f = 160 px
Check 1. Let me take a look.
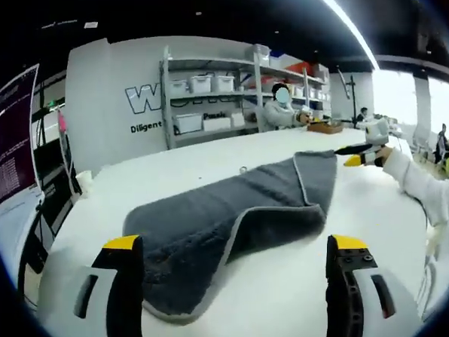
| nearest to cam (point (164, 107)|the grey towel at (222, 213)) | The grey towel at (222, 213) |
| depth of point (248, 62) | 221.3 cm |
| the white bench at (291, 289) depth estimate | 13.6 cm |
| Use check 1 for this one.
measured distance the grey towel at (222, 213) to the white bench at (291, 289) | 19.3 cm |
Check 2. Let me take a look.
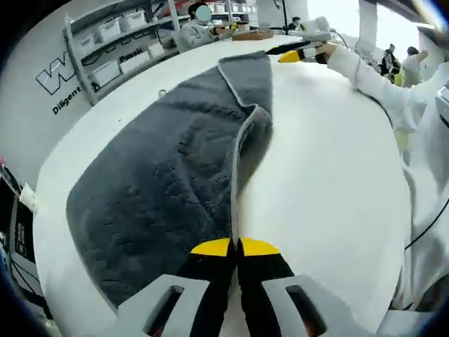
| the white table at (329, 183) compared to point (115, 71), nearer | The white table at (329, 183) |
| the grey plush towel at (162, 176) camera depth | 18.8 cm |
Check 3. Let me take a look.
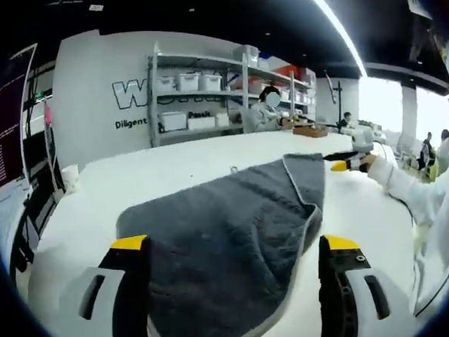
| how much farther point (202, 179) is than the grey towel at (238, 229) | 21.4 cm |
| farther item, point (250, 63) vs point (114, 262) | Point (250, 63) |
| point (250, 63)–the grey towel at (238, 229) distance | 299.2 cm |
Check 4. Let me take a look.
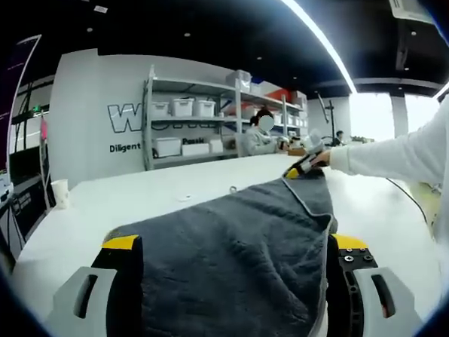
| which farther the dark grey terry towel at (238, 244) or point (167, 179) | Point (167, 179) |
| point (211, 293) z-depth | 12.8 cm |
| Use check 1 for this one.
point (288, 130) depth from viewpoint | 135.6 cm |
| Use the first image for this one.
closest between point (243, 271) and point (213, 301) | Point (213, 301) |
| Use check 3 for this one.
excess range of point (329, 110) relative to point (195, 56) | 282.3 cm |
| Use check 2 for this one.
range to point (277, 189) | 15.7 cm |
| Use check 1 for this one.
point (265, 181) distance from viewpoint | 41.1 cm |
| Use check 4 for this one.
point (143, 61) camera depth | 207.0 cm |
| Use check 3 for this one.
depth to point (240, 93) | 243.4 cm |
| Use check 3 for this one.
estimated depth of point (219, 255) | 20.0 cm |
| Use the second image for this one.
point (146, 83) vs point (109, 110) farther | Point (146, 83) |
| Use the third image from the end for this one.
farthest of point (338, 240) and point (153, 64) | Point (153, 64) |
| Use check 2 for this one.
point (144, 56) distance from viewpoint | 170.7 cm |
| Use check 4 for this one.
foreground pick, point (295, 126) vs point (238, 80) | Point (238, 80) |
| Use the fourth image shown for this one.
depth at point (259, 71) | 345.1 cm |
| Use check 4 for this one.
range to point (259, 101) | 336.4 cm |
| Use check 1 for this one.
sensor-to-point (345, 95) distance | 405.2 cm |
